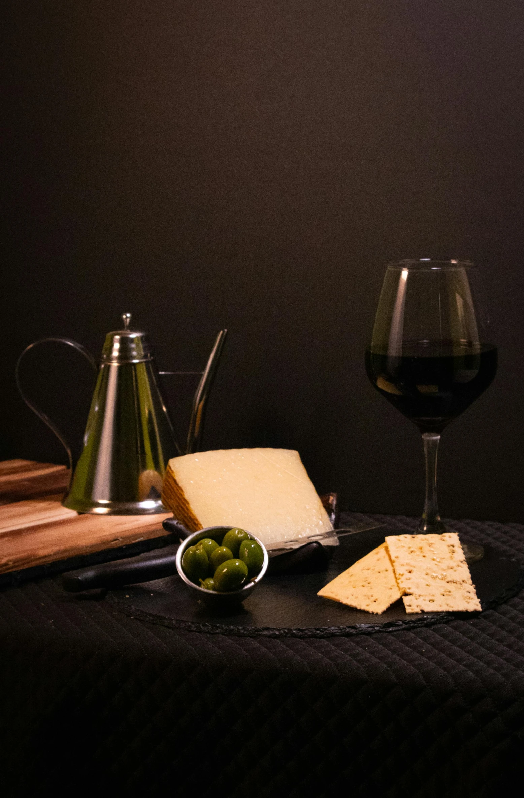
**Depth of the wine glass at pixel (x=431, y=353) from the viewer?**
905 mm.

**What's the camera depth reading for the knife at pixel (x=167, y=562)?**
885 mm.

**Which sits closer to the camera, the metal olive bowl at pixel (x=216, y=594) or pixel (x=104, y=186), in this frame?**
The metal olive bowl at pixel (x=216, y=594).

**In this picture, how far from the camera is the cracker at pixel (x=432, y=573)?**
856 mm.

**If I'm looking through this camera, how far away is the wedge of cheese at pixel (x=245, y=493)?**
984 mm.

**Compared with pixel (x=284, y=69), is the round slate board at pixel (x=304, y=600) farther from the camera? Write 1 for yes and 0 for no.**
0

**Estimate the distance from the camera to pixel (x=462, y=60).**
1040 mm.

